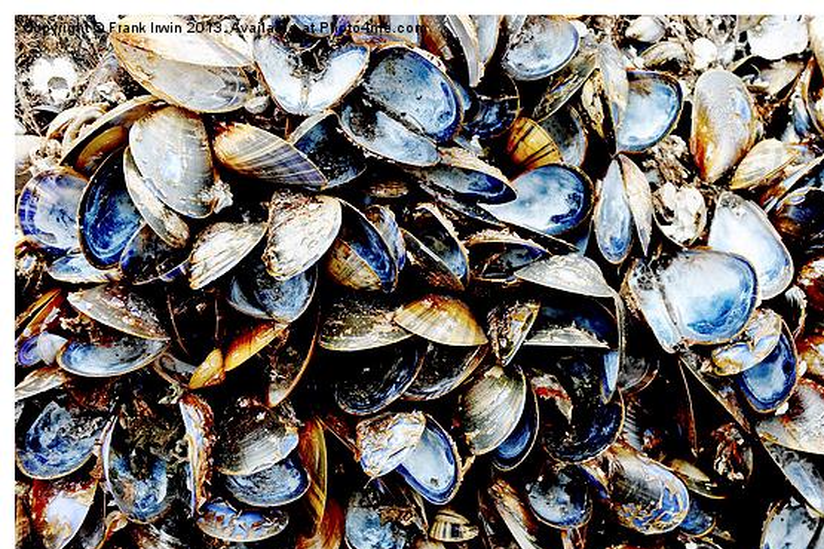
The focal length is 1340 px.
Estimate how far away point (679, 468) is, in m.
0.632
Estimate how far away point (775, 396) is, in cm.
60.6
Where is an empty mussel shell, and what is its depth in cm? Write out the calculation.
Position in the image: (181, 64)
Endpoints: (113, 31), (248, 95)
Size in the image = √((248 - 113)² + (95 - 31)²) = 149 px
Actual size ≈ 6.2 cm
Distance from the camera = focal length · actual size / size in the image = 1340 · 6.2 / 149 = 55.8 cm
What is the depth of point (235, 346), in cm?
57.5
